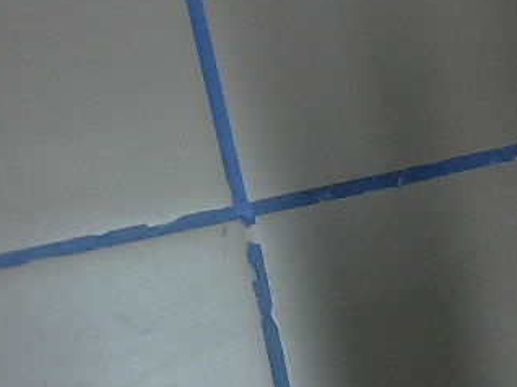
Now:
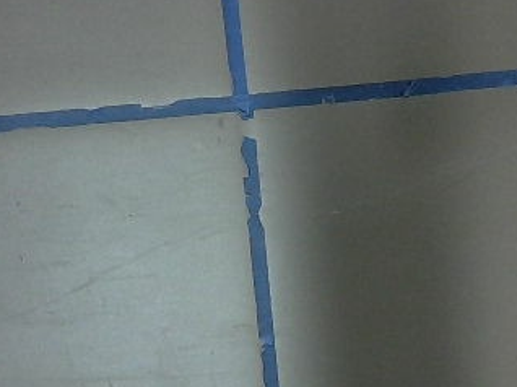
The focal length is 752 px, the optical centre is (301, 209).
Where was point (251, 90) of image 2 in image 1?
[250, 198]
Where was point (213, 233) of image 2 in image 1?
[229, 338]
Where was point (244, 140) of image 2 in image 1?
[249, 246]
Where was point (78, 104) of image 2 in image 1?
[87, 230]
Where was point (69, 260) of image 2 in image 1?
[92, 381]
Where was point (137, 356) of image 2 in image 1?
out of view
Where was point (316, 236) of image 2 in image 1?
[328, 330]
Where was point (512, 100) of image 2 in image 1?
[501, 176]
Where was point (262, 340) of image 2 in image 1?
out of view
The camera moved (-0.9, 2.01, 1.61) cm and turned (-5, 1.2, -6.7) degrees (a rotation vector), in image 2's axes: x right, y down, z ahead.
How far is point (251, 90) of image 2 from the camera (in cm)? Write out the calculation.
Match in image 1: (250, 198)
Lens distortion: small
Corrected for the turn = (250, 198) rotated by (5, -1.2, 6.7) degrees = (239, 125)
Parallax in y = 125 - 90 = 35 px
Pixels from centre = 125 - 209 = -84 px
Depth = (focal length * move down - pixels from centre * move ahead) / parallax = (752 * 2.01 - (-84) * 1.61) / 35 = (1511.52 - (-135.24)) / 35 = 1646.76 / 35 = 47.1 cm
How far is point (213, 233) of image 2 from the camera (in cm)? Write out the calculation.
Match in image 1: (229, 338)
Lens distortion: small
Corrected for the turn = (229, 338) rotated by (5, -1.2, 6.7) degrees = (203, 262)
Parallax in y = 262 - 233 = 29 px
Pixels from centre = 262 - 209 = 53 px
Depth = (focal length * move down - pixels from centre * move ahead) / parallax = (752 * 2.01 - 53 * 1.61) / 29 = (1511.52 - 85.33) / 29 = 1426.19 / 29 = 49.2 cm
